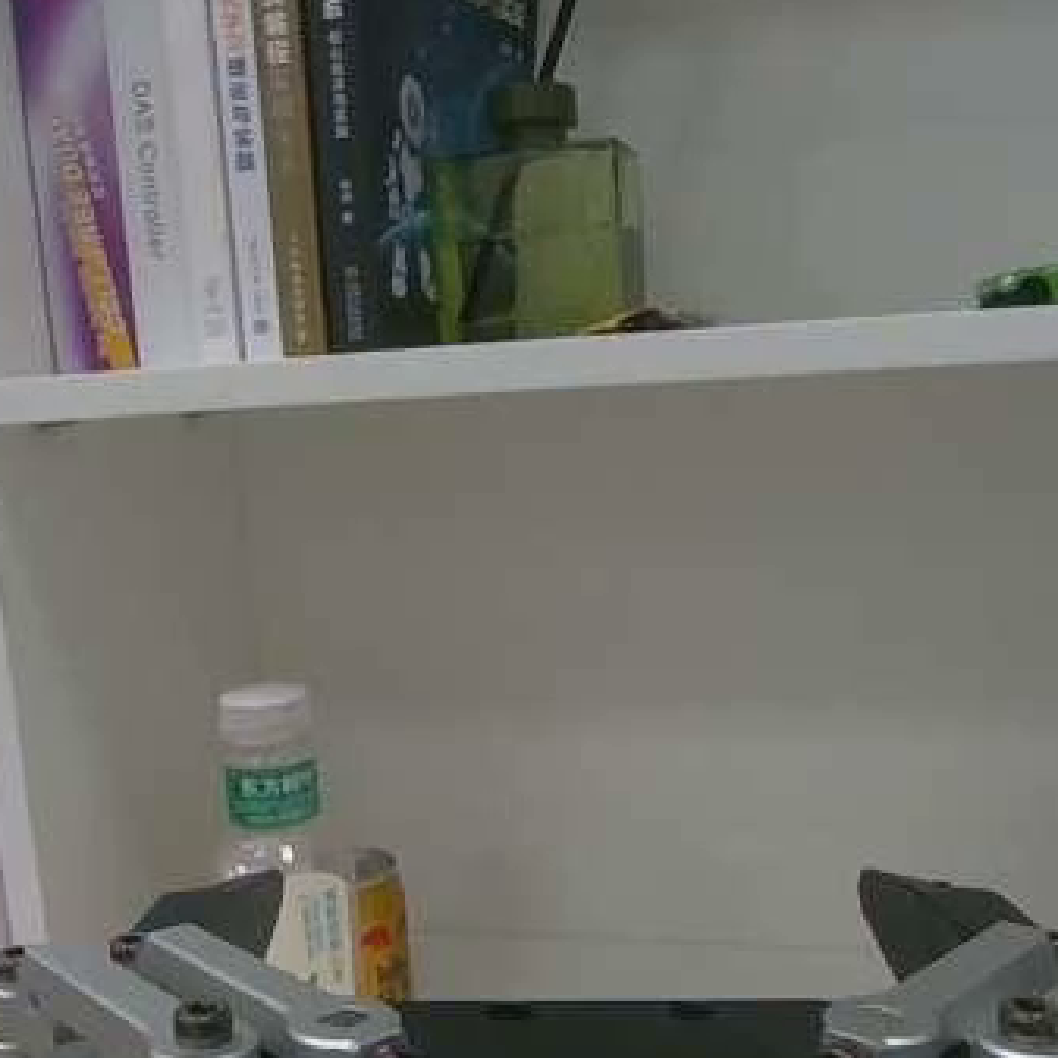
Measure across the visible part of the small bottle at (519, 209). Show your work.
Actual size ≈ 9.5 cm
Edges: (432, 216), (638, 201)
Size in pixels = √((638 - 432)² + (216 - 201)²) = 207 px
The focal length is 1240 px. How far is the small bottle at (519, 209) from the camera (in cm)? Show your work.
Depth = focal length · actual size / size in pixels = 1240 · 9.5 / 207 = 56.9 cm
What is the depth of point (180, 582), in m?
0.674
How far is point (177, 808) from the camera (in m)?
0.665
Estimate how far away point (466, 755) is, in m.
0.747
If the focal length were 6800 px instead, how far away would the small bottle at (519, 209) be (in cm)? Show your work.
Depth = focal length · actual size / size in pixels = 6800 · 9.5 / 207 = 312.1 cm
